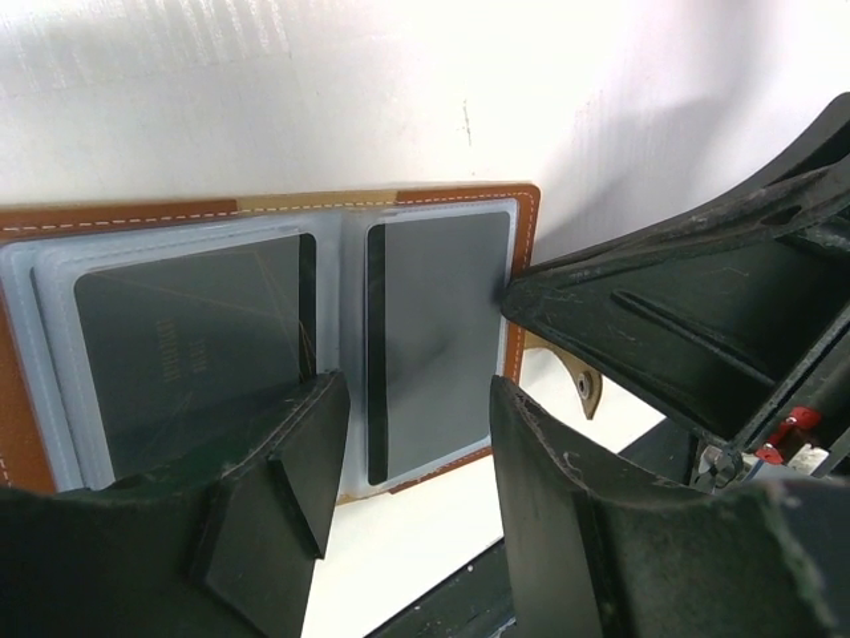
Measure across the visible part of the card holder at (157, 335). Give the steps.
True size ≈ 14.7 cm
Opposite edges: (12, 361), (521, 338)
Apparent size = √((521 − 12)² + (361 − 338)²) = 510 px
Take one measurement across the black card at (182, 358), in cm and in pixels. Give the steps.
True size ≈ 5.2 cm
Opposite edges: (93, 377), (315, 331)
Apparent size = √((315 − 93)² + (377 − 331)²) = 227 px
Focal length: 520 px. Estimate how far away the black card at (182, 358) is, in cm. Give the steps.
Distance = focal length × true size ÷ apparent size = 520 × 5.2 ÷ 227 = 11.9 cm
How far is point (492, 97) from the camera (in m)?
0.154
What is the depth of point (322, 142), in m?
0.131
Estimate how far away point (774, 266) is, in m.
0.134
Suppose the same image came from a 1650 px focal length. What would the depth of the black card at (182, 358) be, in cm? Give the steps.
Distance = focal length × true size ÷ apparent size = 1650 × 5.2 ÷ 227 = 37.8 cm
